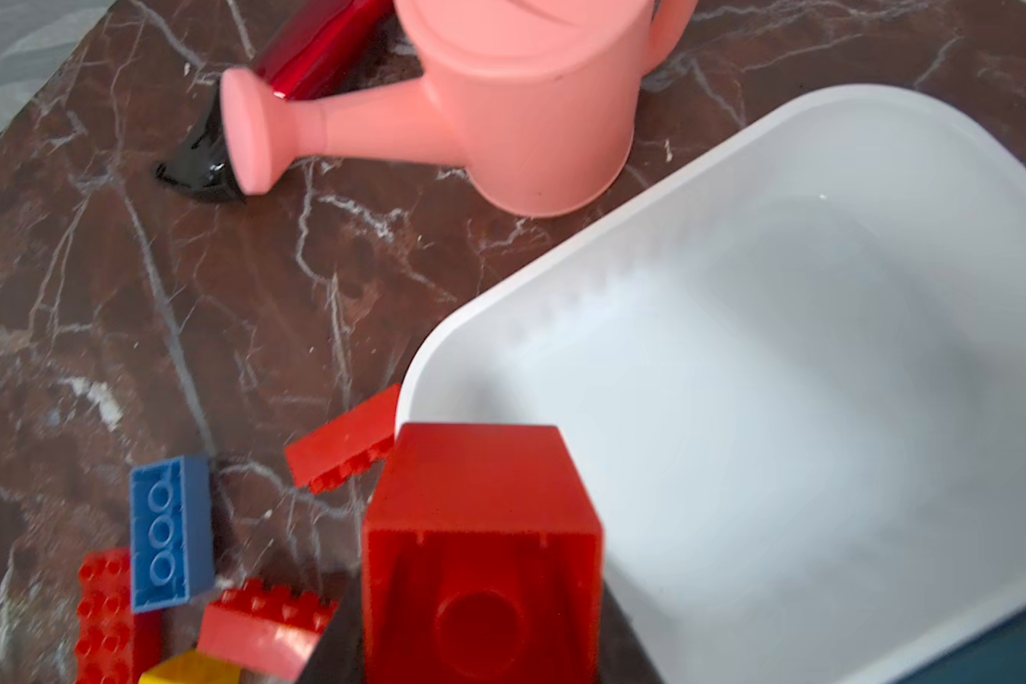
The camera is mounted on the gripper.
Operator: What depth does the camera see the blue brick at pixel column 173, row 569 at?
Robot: Approximately 25.5 cm
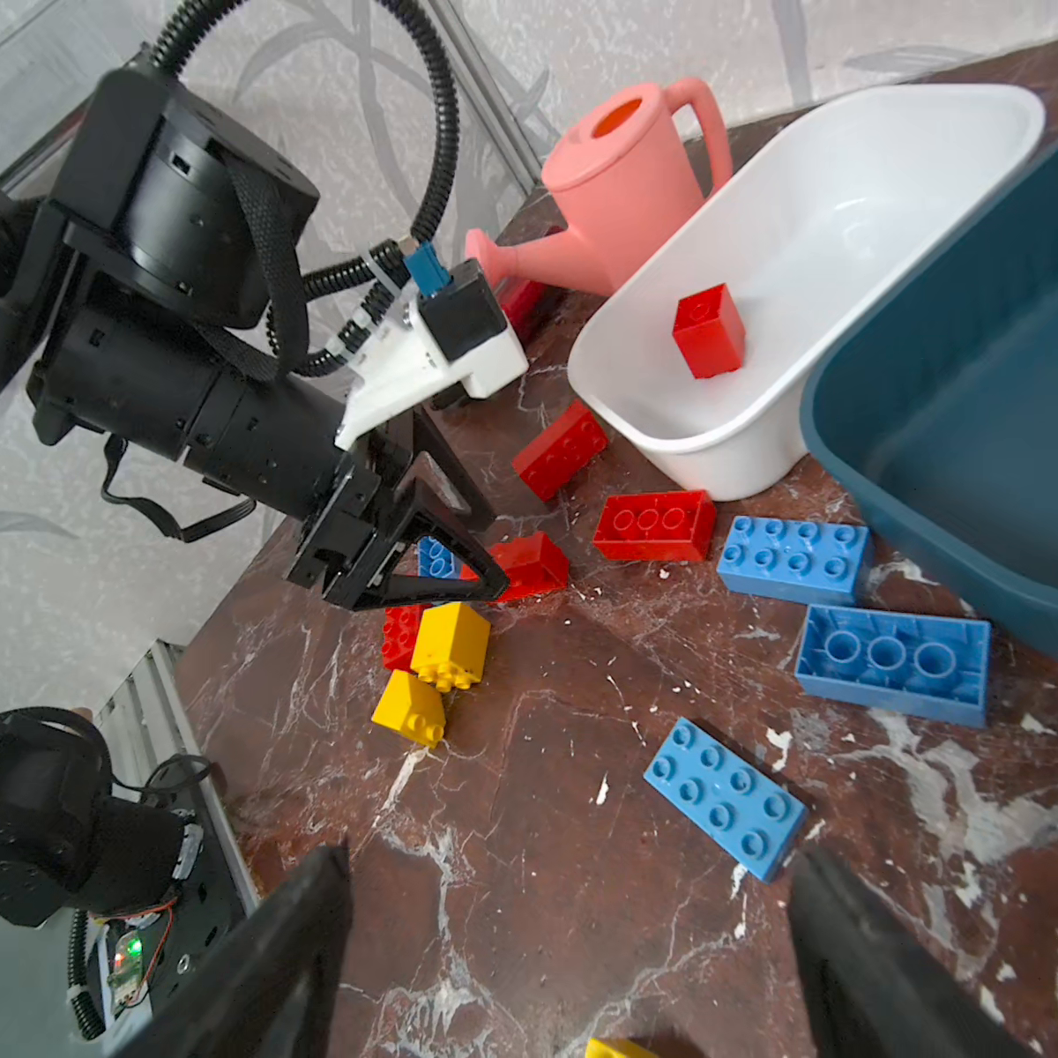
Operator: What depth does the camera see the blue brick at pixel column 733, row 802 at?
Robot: Approximately 24.5 cm
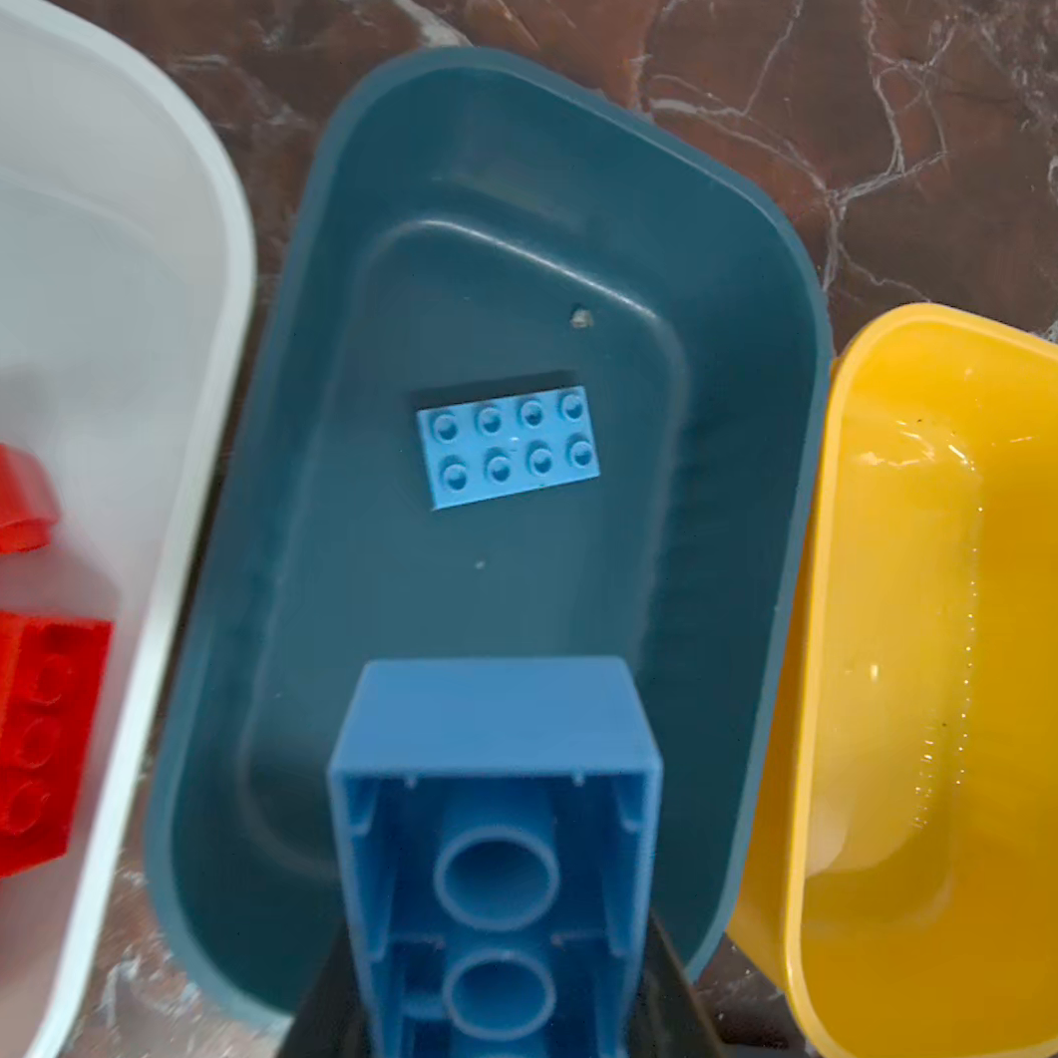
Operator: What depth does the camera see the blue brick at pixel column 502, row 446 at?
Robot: Approximately 23.5 cm
